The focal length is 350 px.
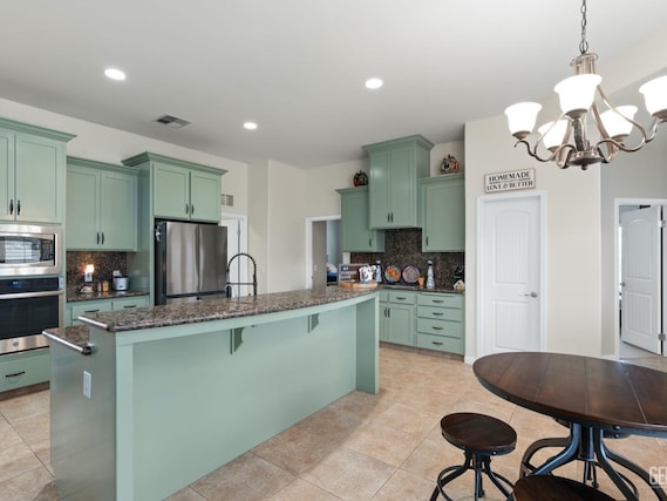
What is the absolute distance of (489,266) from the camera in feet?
14.2

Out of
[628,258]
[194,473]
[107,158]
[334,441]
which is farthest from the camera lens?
[628,258]

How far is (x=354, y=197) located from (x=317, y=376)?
3276mm

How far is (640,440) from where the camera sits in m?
2.66

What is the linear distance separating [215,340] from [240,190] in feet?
13.7

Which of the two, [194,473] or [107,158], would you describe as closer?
[194,473]

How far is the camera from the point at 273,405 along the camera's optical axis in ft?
8.36

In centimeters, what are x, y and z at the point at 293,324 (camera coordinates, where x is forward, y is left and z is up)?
(270, 31, -57)

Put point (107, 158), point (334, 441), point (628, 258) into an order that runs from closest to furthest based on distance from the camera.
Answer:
point (334, 441) → point (107, 158) → point (628, 258)

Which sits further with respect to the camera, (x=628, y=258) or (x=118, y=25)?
(x=628, y=258)

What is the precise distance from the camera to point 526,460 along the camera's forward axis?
6.78 feet

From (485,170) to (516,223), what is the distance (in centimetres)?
71

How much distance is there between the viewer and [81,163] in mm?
3783

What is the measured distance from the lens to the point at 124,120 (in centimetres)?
398

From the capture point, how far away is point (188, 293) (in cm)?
429

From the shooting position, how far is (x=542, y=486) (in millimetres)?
1368

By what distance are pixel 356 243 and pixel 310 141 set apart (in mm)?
1704

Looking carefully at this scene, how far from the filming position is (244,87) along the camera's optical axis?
3316 millimetres

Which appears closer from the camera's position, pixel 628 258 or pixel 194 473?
pixel 194 473

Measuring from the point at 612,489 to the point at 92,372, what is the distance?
2885 mm

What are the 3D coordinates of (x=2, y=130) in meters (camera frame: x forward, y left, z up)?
(3.02, 2.96, 1.07)

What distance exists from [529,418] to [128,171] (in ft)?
16.1

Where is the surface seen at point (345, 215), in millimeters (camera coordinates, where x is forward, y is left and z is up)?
(5699, -181, 571)
